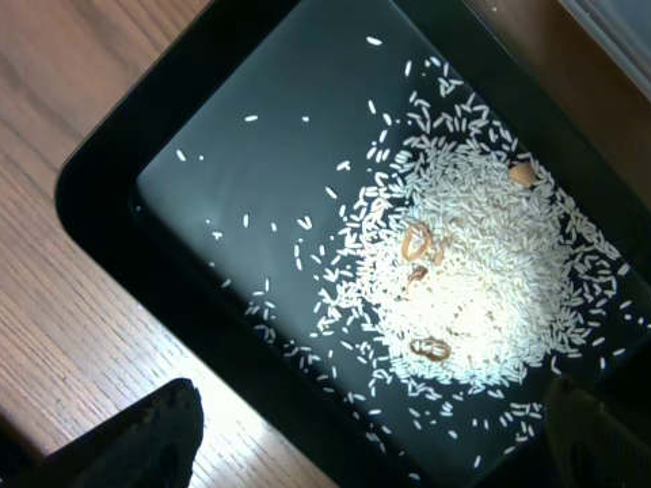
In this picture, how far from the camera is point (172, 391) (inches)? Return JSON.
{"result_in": 3.5}
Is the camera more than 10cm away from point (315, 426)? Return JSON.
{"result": true}
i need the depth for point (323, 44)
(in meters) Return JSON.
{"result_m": 0.213}
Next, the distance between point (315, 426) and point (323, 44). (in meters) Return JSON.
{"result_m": 0.190}
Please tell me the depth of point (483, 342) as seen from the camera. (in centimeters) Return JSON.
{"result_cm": 22.6}
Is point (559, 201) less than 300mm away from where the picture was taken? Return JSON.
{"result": true}
